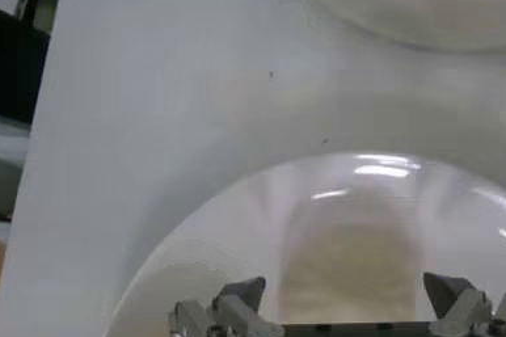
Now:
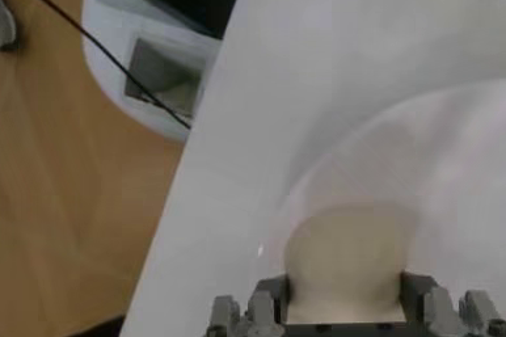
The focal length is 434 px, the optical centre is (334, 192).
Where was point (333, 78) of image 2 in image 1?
[145, 185]
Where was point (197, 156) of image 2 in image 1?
[12, 299]
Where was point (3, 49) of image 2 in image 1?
out of view
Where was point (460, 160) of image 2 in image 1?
[281, 242]
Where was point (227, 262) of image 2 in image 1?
out of view
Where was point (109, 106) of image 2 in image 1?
out of view
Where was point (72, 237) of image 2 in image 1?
out of view
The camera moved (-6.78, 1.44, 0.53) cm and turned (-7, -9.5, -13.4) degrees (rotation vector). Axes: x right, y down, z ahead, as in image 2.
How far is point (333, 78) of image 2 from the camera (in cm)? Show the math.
Match in image 1: (145, 185)
Lens distortion: small
Corrected for the turn = (145, 185) rotated by (7, 9.5, 13.4) degrees = (235, 100)
Parallax in x = 235 - 333 = -98 px
Pixels from centre = 235 - 334 = -99 px
Depth = (focal length * move right - pixels from centre * move ahead) / parallax = (434 * (-6.78) - (-99) * 0.53) / (-98) = (-2942.52 - (-52.47)) / (-98) = -2890.05 / (-98) = 29.5 cm
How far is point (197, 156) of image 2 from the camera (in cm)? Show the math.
Match in image 1: (12, 299)
Lens distortion: small
Corrected for the turn = (12, 299) rotated by (7, 9.5, 13.4) degrees = (107, 176)
Parallax in x = 107 - 197 = -90 px
Pixels from centre = 107 - 334 = -227 px
Depth = (focal length * move right - pixels from centre * move ahead) / parallax = (434 * (-6.78) - (-227) * 0.53) / (-90) = (-2942.52 - (-120.31)) / (-90) = -2822.21 / (-90) = 31.4 cm
